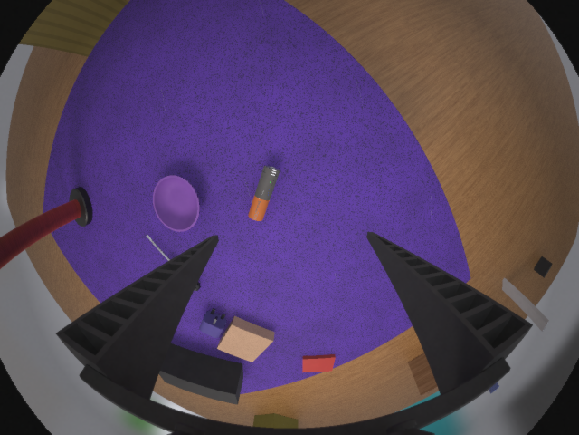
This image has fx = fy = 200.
Estimate the depth separation of the box at [245, 339] relative to the bowl at [175, 203]. A rough figure will do.
~0.07 m.
What's the length of the vector from the charger at [213, 324] to the box at [245, 339]? A rough figure will do.
~0.07 m.
0.2 m — is point [181, 142] closer than that to the camera?
No.
Check whether the distance from the camera to the tile at [318, 363] exceeds 0.7 m.
No.
